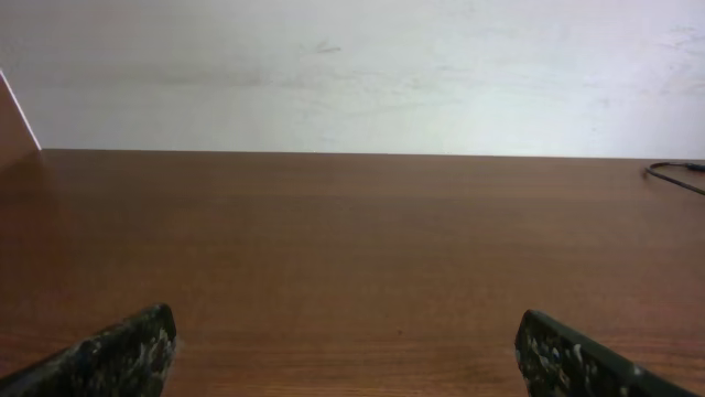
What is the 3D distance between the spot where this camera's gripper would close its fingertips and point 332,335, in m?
0.22

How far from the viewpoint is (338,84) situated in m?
0.57

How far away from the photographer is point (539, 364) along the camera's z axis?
3.42 inches

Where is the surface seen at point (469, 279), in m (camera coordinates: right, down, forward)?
(0.117, 0.081, 0.360)

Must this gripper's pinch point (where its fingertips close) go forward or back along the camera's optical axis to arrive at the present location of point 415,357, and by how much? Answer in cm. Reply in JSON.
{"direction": "forward", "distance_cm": 18.6}

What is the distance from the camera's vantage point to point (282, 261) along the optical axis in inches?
15.00

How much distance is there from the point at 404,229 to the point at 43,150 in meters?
0.66

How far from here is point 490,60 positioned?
0.55 metres

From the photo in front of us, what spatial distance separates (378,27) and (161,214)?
1.322ft

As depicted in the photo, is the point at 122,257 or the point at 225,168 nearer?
the point at 122,257

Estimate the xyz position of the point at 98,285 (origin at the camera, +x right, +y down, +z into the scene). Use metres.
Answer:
(-0.250, 0.084, 0.348)

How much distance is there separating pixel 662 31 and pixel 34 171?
3.247ft

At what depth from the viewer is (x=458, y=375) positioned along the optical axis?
0.27m

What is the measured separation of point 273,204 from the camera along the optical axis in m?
0.48

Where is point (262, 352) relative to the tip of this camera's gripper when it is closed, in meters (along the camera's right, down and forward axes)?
(-0.071, 0.088, 0.189)

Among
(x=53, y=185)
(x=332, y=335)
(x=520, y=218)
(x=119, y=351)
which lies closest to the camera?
(x=119, y=351)

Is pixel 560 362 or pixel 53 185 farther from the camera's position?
pixel 53 185

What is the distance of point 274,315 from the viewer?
0.32 metres

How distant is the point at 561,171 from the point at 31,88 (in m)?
0.89

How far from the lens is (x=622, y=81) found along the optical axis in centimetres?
56.2

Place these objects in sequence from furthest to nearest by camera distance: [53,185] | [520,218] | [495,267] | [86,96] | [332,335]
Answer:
[86,96], [53,185], [520,218], [495,267], [332,335]

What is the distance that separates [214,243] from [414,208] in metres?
0.25

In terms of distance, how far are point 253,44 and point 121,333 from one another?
0.55m

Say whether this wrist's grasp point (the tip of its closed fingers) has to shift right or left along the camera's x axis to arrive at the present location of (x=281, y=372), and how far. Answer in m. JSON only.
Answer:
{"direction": "left", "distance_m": 0.054}

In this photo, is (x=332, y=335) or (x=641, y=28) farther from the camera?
(x=641, y=28)

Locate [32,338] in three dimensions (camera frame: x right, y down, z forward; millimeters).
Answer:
(-267, 115, 294)

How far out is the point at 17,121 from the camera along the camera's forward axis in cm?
60.2
